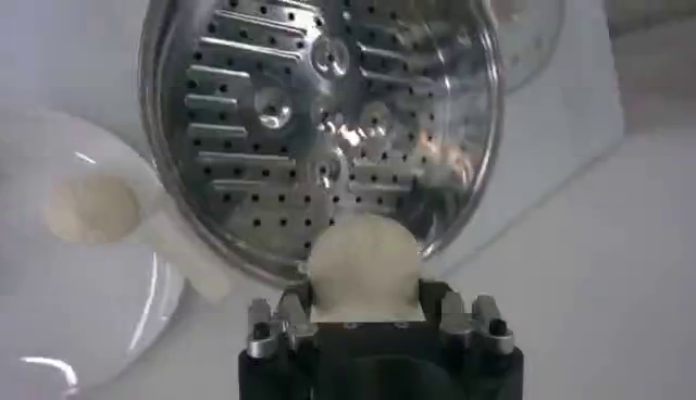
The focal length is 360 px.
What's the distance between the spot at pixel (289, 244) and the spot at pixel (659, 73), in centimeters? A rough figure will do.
I get 90 centimeters.
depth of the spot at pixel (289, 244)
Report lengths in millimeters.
Maybe 342 millimeters.
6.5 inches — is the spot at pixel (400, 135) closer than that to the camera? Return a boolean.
false
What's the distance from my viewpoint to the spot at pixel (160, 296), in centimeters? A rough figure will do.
42 centimeters or so.
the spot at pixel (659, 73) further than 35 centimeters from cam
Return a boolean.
true
